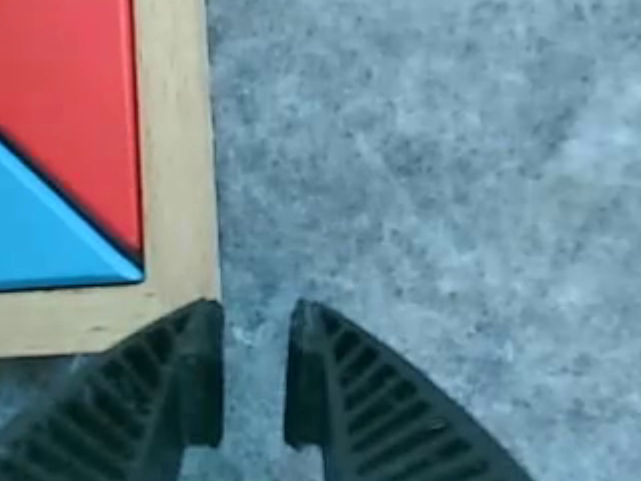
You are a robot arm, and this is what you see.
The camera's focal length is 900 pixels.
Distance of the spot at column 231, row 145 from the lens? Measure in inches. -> The spot at column 231, row 145 has a depth from the camera of 5.6 inches.
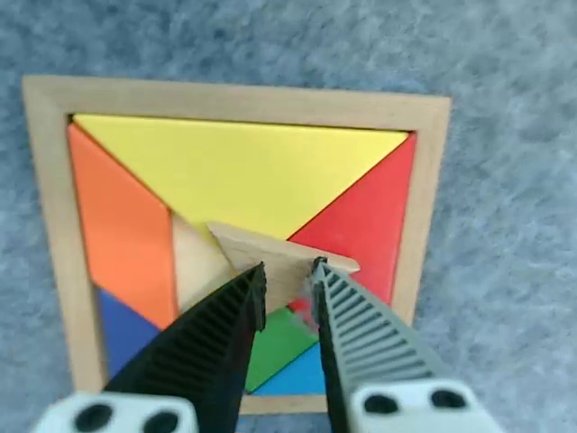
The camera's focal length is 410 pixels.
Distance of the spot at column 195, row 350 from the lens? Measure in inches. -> The spot at column 195, row 350 has a depth from the camera of 3.7 inches.
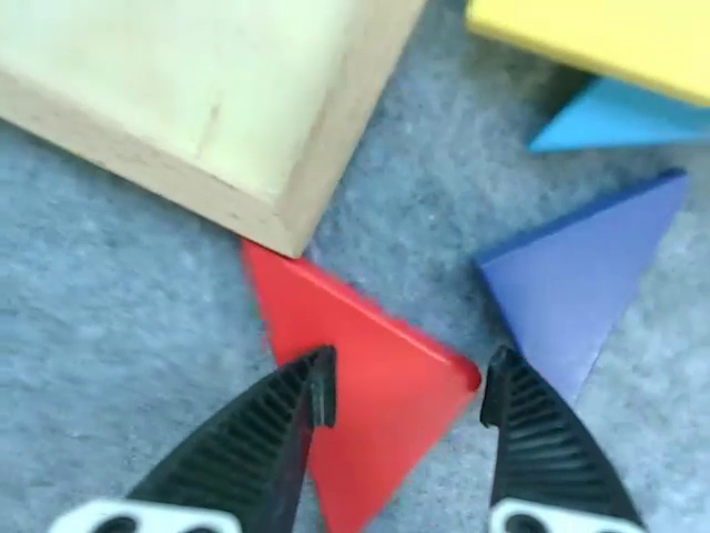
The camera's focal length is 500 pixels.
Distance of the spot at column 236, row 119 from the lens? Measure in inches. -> The spot at column 236, row 119 has a depth from the camera of 4.4 inches.
